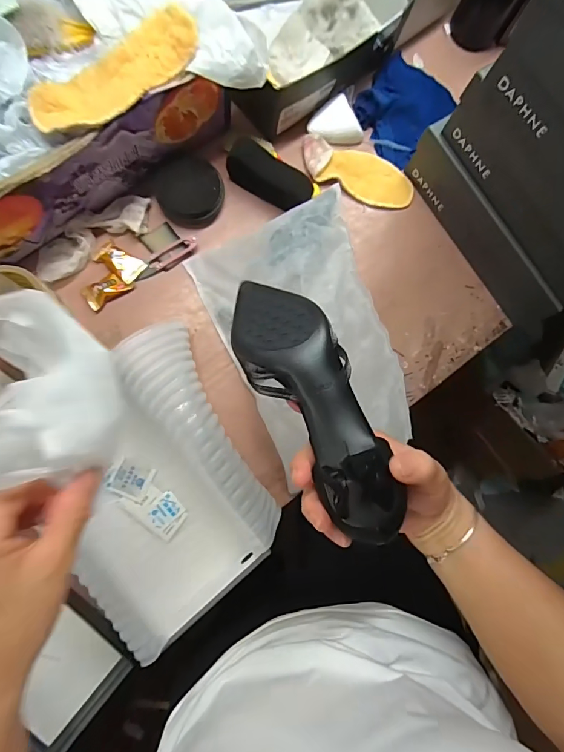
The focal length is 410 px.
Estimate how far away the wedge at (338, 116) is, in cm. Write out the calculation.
Endpoints: (333, 98), (359, 144)
Actual size ≈ 7.9 cm
Size in the image = √((359 - 333)² + (144 - 98)²) = 53 px
Depth = focal length × actual size / size in the image = 410 × 7.9 / 53 = 61.1 cm
